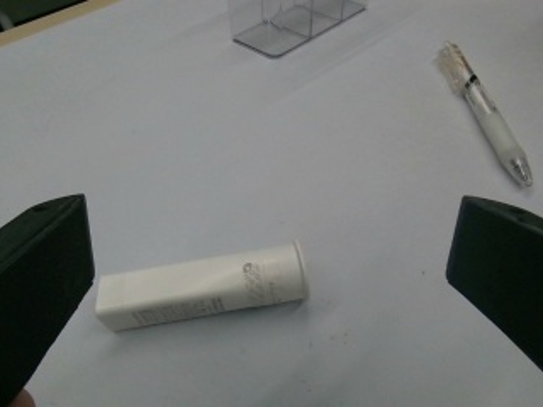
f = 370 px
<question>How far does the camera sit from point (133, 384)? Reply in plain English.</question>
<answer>Point (133, 384) sits 5.8 inches from the camera.</answer>
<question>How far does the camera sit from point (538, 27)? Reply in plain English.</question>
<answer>Point (538, 27) sits 12.4 inches from the camera.</answer>
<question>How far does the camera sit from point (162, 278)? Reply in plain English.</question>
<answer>Point (162, 278) sits 6.1 inches from the camera.</answer>
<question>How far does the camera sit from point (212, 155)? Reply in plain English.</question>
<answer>Point (212, 155) sits 9.2 inches from the camera.</answer>
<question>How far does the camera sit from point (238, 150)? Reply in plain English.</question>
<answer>Point (238, 150) sits 9.3 inches from the camera.</answer>
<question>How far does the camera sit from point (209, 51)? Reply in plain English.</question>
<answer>Point (209, 51) sits 12.6 inches from the camera.</answer>
